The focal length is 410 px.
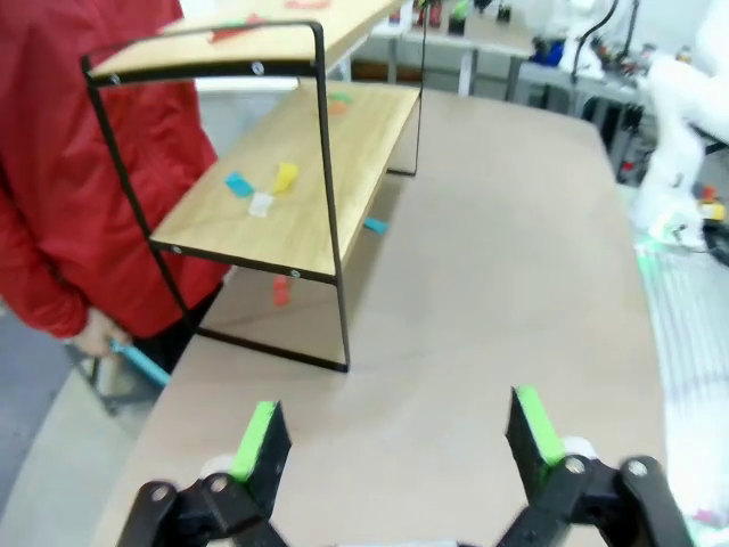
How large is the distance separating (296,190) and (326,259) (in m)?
0.106

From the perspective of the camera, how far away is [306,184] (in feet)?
1.391

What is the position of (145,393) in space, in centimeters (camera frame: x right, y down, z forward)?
(-85.2, 42.4, 136.2)

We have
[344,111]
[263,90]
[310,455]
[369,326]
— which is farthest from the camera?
[263,90]

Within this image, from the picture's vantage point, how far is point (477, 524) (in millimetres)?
339

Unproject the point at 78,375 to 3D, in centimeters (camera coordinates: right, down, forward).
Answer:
(-123.4, 39.7, 140.2)

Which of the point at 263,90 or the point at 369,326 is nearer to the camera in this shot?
the point at 369,326

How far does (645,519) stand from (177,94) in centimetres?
69.0

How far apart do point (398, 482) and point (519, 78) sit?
74.10 inches

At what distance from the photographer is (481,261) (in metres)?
0.573

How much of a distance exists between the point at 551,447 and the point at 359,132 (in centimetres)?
46.3

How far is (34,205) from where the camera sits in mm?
411

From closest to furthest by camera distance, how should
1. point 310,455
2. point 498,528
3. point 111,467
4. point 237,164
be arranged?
point 498,528 < point 310,455 < point 237,164 < point 111,467

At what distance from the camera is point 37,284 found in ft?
1.484

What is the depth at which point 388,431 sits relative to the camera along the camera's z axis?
1.345 ft

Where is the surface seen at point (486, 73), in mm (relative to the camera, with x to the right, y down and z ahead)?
(1070, -1918, 3399)

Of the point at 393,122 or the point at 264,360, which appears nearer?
the point at 264,360

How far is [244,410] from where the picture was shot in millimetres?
425

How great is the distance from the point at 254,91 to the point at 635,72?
6.301ft

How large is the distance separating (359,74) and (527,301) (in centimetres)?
335.0

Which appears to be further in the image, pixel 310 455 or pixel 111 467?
pixel 111 467

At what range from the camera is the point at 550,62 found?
1684mm

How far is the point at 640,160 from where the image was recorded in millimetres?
2401
